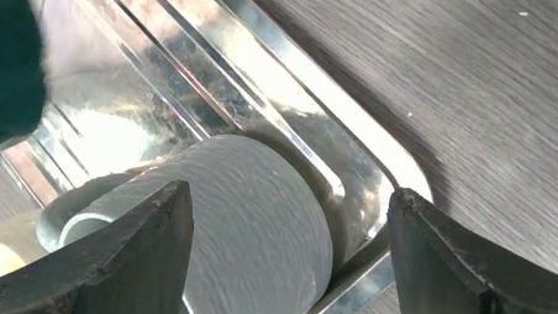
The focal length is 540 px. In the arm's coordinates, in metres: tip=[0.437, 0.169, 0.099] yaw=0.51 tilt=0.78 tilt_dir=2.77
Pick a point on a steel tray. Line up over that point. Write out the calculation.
Steel tray: pixel (177, 69)
Spot straight below the gripper: (405, 122)
Error right in the image ≈ -0.129 m
Error up in the image ≈ 0.008 m
Image right, in the arm's axes = (cos(yaw), sin(yaw)) = (cos(0.51), sin(0.51)) = (0.873, 0.488)
Image up, in the arm's axes = (-sin(yaw), cos(yaw)) = (-0.488, 0.873)
Move = error right × image right + error up × image up = -0.129 × (0.873, 0.488) + 0.008 × (-0.488, 0.873) = (-0.117, -0.056) m
Goal = tip + move = (0.437, 0.169) + (-0.117, -0.056) = (0.320, 0.113) m
Length of the move = √((-0.117)² + (-0.056)²) = 0.130 m
Lined up before the move (within 0.02 m)? 0.130 ≥ 0.02, so no
